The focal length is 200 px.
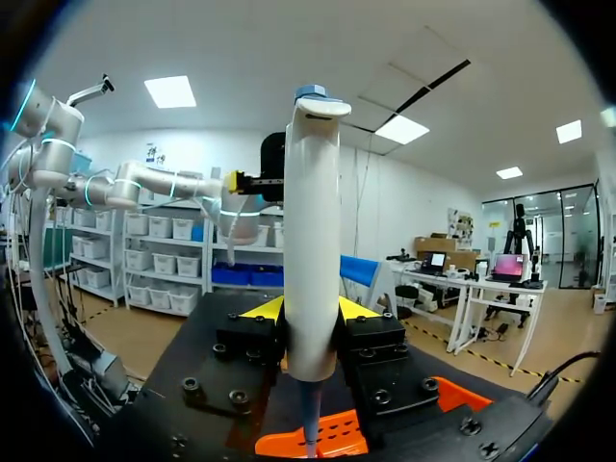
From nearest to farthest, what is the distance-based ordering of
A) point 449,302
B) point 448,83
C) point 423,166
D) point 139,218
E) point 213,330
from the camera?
point 213,330 < point 448,83 < point 139,218 < point 449,302 < point 423,166

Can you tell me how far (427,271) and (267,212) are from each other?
1.954 meters

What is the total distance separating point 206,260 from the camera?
196.7 centimetres

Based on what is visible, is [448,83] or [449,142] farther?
[449,142]

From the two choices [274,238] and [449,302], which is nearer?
[274,238]

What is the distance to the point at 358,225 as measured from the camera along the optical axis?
121.58 inches

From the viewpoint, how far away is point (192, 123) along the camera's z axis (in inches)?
91.91

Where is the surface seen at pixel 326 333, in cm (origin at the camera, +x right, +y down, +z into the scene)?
(0.6, 4.5, 7.6)

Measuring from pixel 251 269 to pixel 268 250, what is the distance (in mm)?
437

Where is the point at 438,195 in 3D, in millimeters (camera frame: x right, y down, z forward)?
(2715, -641, 3737)

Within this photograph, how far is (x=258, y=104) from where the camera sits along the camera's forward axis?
2087 mm

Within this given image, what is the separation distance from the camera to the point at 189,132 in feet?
7.939

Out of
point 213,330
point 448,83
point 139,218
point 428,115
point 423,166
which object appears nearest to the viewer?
point 213,330

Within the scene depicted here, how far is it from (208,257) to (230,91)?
1871mm

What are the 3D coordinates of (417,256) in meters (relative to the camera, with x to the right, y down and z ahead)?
(1.925, 0.564, 3.346)

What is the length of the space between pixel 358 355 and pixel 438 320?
106.98 inches

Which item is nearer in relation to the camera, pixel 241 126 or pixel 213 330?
pixel 213 330

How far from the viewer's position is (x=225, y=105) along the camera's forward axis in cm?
203.7

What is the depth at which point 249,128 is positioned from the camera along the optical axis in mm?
2658

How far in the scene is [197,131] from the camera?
96.87 inches

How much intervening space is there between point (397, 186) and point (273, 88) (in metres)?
2.620

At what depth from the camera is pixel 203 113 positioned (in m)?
2.135

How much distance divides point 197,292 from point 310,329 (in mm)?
2535
